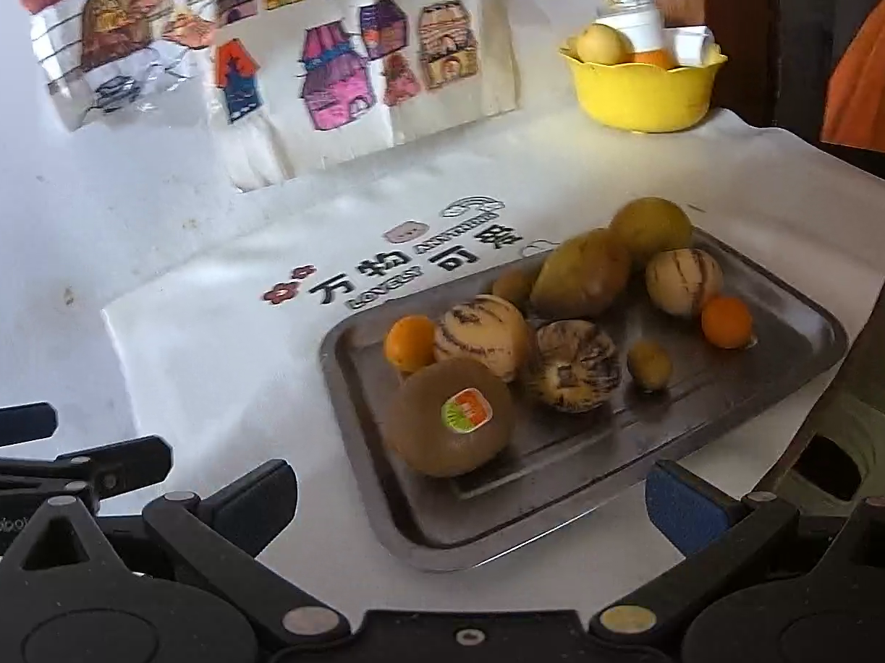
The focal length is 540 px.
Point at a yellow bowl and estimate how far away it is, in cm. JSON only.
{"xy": [631, 95], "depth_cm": 55.7}
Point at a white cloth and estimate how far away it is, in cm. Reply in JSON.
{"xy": [221, 370], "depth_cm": 36.2}
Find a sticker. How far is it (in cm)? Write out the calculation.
Pixel: (466, 412)
Edges: (446, 426), (485, 398)
Span in the image = √((485 - 446)² + (426 - 398)²) = 48 px
Real span ≈ 2.2 cm
Distance = focal length × real span / span in the image = 540 × 2.2 / 48 = 24.8 cm
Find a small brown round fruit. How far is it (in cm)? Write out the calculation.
Pixel: (651, 366)
Edges: (635, 343), (664, 387)
Span in the image = √((664 - 635)² + (387 - 343)²) = 53 px
Real span ≈ 2.9 cm
Distance = focal length × real span / span in the image = 540 × 2.9 / 53 = 29.5 cm
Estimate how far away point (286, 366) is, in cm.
35.5
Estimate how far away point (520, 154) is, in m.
0.60
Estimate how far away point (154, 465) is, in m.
0.18
